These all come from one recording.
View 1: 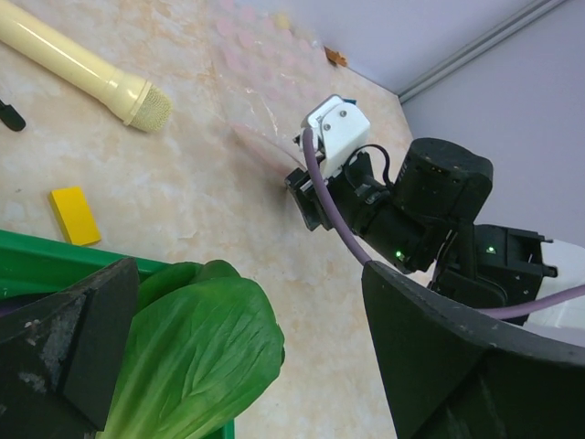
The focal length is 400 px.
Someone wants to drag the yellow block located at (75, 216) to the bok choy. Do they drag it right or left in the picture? Right.
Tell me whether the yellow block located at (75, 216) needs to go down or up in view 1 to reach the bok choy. Down.
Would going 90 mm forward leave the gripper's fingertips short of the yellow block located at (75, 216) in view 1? Yes.
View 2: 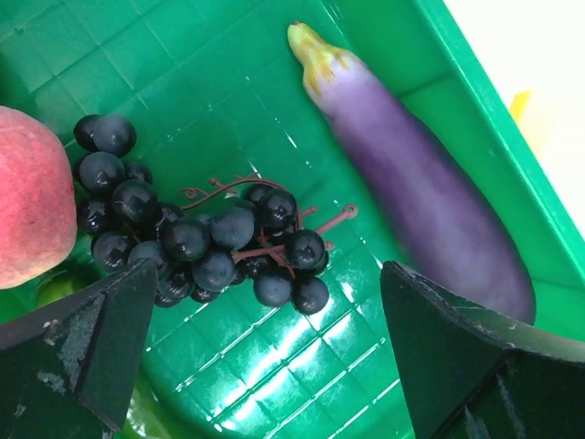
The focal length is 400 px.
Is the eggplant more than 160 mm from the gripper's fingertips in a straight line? No.
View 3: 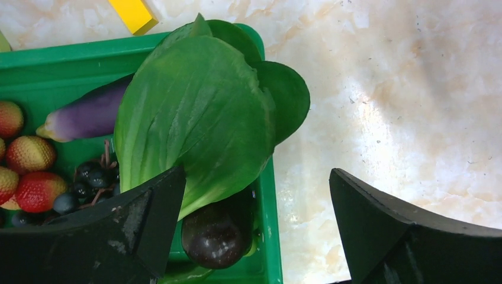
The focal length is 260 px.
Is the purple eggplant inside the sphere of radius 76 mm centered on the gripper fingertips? No.
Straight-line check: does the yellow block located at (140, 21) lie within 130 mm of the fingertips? No.
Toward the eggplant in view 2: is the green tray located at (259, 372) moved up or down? Up.
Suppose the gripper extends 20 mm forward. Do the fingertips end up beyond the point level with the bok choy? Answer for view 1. Yes.
